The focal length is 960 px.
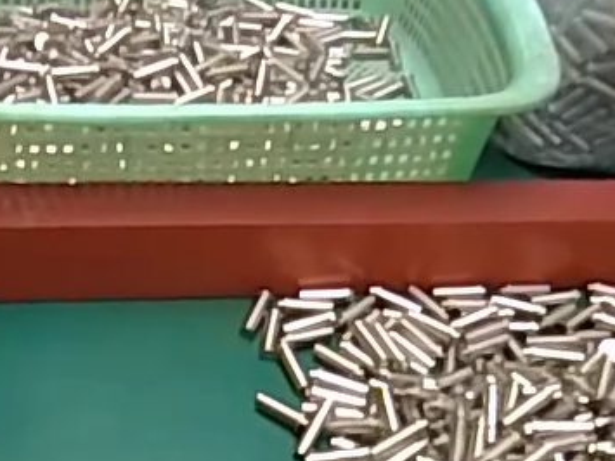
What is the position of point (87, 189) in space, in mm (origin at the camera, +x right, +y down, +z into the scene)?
(-83, -15, 363)

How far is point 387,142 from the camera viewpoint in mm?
369

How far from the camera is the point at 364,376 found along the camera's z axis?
13.72 inches

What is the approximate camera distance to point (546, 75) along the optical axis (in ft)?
1.21

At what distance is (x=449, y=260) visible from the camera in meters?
0.39

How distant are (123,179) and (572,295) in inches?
7.26

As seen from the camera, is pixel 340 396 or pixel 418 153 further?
pixel 418 153

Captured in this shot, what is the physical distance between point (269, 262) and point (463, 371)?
8.6 centimetres

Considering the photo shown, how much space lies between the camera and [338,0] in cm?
53.9

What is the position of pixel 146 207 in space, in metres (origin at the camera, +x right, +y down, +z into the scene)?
(-0.061, -0.009, 0.362)

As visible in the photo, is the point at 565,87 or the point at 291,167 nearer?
the point at 291,167

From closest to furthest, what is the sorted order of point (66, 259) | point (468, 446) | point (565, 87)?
1. point (468, 446)
2. point (66, 259)
3. point (565, 87)

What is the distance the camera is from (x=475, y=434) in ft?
1.05

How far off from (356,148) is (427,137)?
28 millimetres

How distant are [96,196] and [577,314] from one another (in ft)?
0.63

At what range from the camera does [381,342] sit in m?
0.36

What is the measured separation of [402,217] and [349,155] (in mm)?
32

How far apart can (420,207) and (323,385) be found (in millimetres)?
81

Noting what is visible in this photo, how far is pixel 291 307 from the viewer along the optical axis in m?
0.37

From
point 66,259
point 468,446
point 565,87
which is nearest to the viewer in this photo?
point 468,446

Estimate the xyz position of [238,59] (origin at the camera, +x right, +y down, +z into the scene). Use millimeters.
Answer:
(-33, -81, 455)

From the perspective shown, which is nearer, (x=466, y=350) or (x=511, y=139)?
(x=466, y=350)

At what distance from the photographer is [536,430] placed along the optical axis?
0.32 meters
